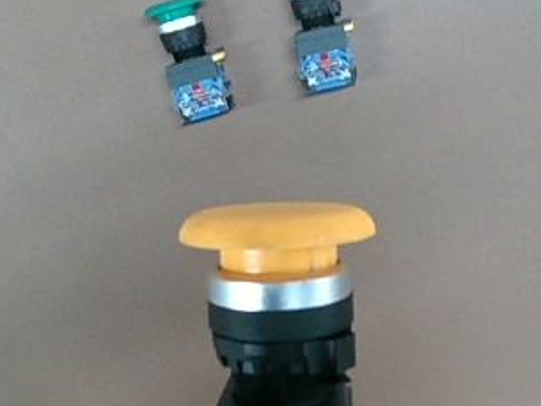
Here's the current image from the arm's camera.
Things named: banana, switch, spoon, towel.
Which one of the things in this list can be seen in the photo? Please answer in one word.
Switch
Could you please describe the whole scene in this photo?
A large yellow-orange mushroom-shaped push button with a silver ring and black body stands out in the foreground. Two smaller switch assemblies with blue parts lie near the top, one of them with a green head. They all appear against a plain brownish surface.
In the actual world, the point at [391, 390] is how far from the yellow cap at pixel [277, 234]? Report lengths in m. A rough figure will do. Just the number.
0.43
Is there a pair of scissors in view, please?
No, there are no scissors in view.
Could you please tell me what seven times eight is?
Fifty-six
